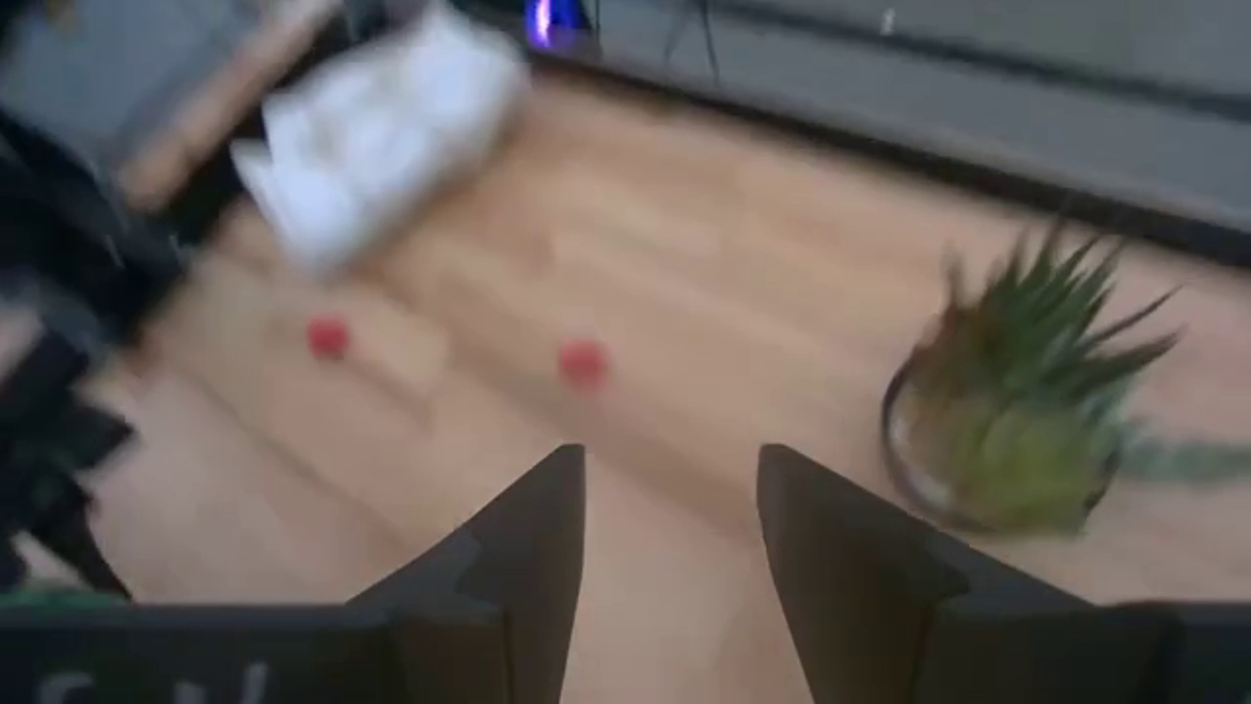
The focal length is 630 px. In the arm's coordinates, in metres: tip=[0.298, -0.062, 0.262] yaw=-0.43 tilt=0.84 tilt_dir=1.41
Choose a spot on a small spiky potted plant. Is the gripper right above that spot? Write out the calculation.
Small spiky potted plant: at (1009, 431)
Where the gripper would land: (783, 592)
Error right in the image: about 0.111 m
Error up in the image: about 0.058 m
Image right, in the arm's axes = (cos(yaw), sin(yaw)) = (cos(-0.43), sin(-0.43)) = (0.909, -0.417)
Image up, in the arm's axes = (-sin(yaw), cos(yaw)) = (0.417, 0.909)
Move = error right * image right + error up * image up = 0.111 * (0.909, -0.417) + 0.058 * (0.417, 0.909) = (0.125, 0.006) m
Target = tip + move = (0.298, -0.062) + (0.125, 0.006) = (0.423, -0.056) m
Length of the move = sqrt(0.125^2 + 0.006^2) = 0.125 m
Lined up (within 0.02 m)? 0.125 >= 0.02, so no
